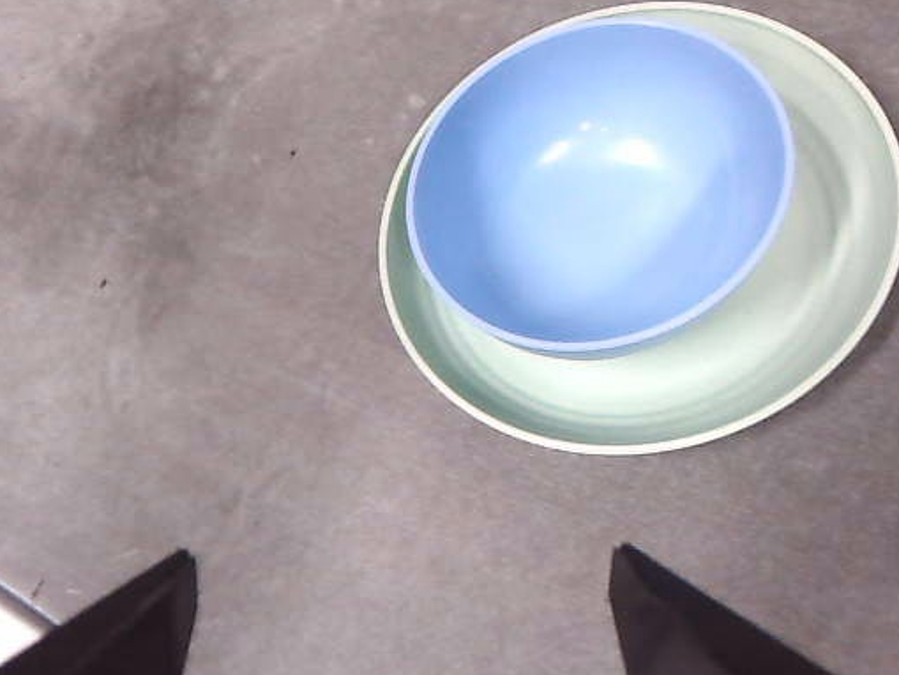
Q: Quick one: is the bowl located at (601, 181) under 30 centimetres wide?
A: yes
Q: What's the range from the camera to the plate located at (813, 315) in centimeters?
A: It's 29.8 centimetres away.
